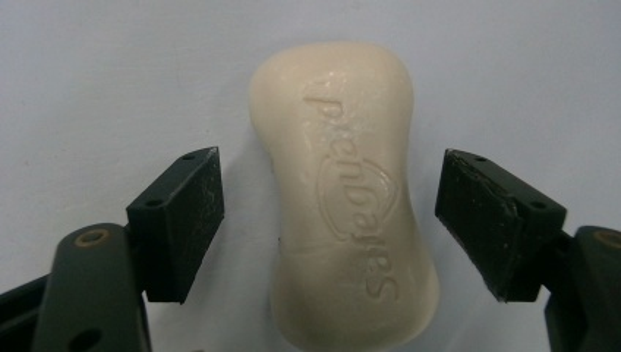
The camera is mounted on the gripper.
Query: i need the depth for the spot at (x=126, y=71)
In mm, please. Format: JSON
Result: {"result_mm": 115}
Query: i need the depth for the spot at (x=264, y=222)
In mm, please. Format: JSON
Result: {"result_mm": 117}
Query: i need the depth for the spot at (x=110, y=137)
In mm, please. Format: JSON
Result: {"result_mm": 114}
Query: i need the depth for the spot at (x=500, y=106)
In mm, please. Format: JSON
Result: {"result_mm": 128}
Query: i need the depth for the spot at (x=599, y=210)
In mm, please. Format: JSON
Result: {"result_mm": 129}
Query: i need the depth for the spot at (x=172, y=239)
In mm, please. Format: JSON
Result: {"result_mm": 69}
